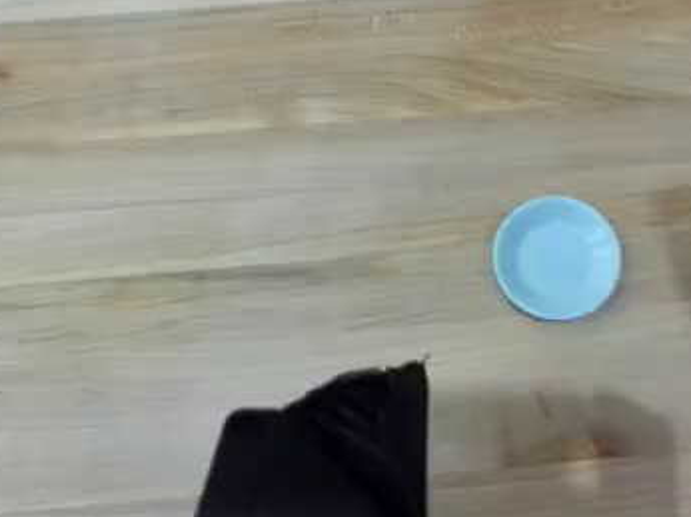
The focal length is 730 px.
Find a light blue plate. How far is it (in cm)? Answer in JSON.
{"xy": [556, 252], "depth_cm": 45.9}
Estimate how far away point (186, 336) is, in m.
0.453
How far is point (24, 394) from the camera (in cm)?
44.6
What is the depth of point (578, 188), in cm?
47.2
